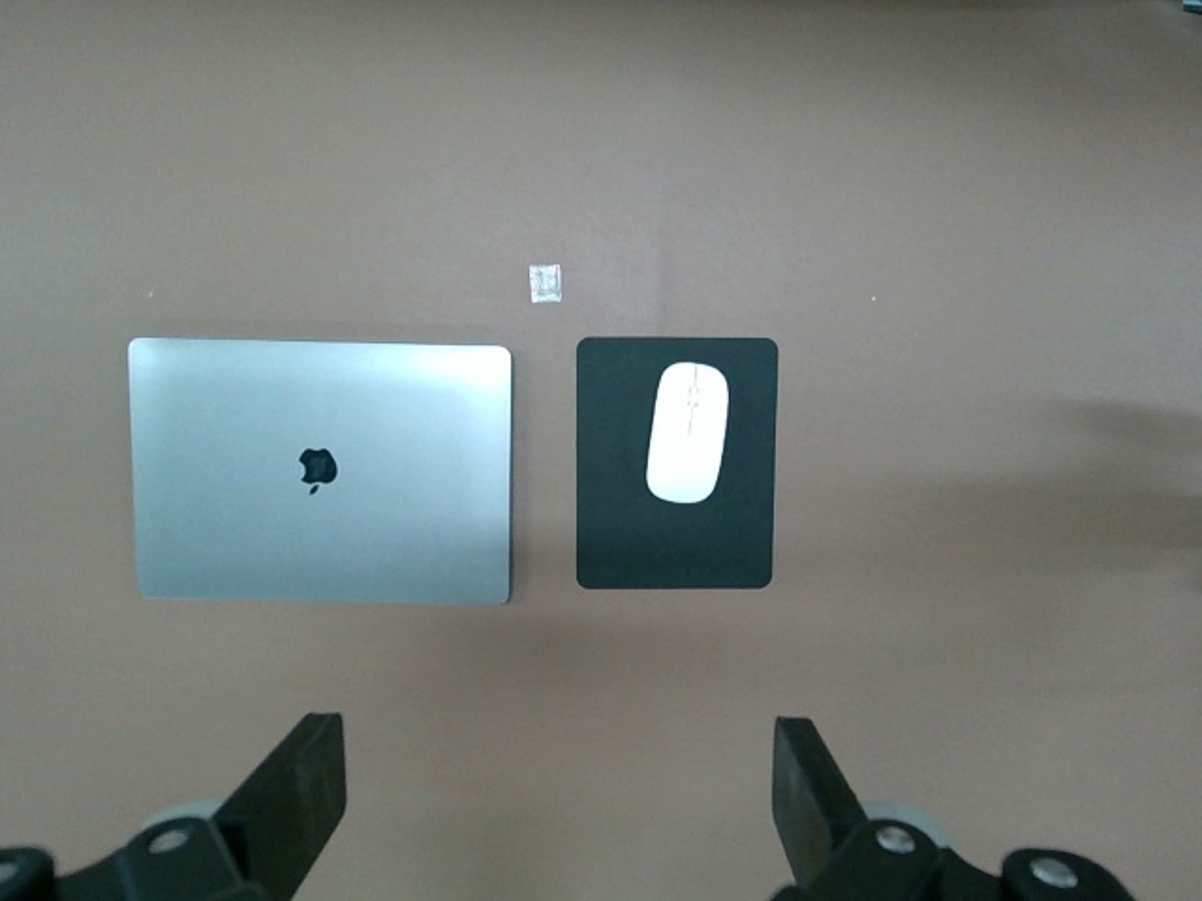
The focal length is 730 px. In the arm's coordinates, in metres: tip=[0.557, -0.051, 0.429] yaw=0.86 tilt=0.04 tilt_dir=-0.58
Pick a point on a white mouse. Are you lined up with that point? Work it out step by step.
White mouse: pixel (690, 432)
Spot straight below the gripper: (592, 468)
Gap right in the image: about 0.080 m
Gap up in the image: about 0.028 m
Image right, in the arm's axes = (cos(yaw), sin(yaw)) = (cos(0.86), sin(0.86)) = (0.652, 0.758)
Image up, in the arm's axes = (-sin(yaw), cos(yaw)) = (-0.758, 0.652)
Move = gap right * image right + gap up * image up = 0.080 * (0.652, 0.758) + 0.028 * (-0.758, 0.652) = (0.031, 0.079) m
Goal = tip + move = (0.557, -0.051) + (0.031, 0.079) = (0.588, 0.028) m
Distance to move = sqrt(0.031^2 + 0.079^2) = 0.085 m
Lined up (within 0.02 m)? 0.085 >= 0.02, so no
